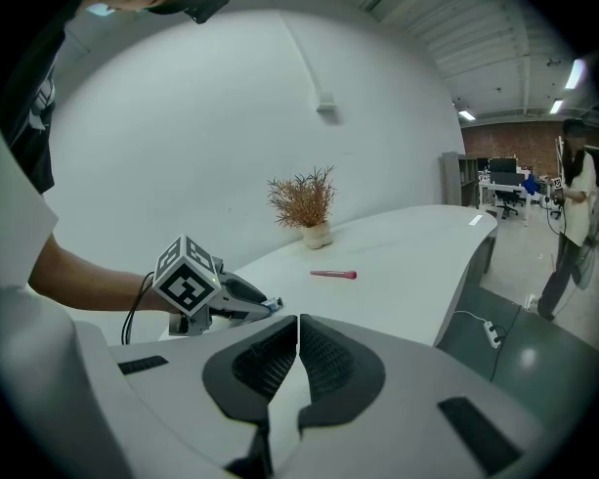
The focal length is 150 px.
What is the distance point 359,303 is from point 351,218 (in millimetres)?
549

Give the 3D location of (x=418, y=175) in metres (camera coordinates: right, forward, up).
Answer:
(0.822, 0.814, 0.448)

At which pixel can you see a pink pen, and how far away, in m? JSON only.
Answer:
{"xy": [333, 275], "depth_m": 0.333}

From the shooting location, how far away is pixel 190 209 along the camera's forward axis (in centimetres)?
49.8

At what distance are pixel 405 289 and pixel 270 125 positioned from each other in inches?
27.58

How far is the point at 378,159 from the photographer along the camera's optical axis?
0.694 metres

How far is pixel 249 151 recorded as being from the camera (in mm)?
520

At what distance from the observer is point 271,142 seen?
53.4 cm

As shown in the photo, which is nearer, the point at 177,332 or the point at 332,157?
the point at 177,332

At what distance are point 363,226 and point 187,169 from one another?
74.8 centimetres

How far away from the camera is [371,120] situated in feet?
2.073

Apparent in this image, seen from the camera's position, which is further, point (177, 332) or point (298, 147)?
point (298, 147)

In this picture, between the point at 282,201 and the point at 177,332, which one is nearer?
the point at 177,332

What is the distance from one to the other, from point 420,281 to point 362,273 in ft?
0.405

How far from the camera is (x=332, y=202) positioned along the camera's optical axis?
2.197 feet

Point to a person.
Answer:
[571,216]

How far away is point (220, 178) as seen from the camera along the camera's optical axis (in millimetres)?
511

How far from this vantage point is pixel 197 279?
155mm

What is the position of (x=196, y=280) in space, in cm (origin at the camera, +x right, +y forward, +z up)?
(-12.4, 15.4, -4.8)
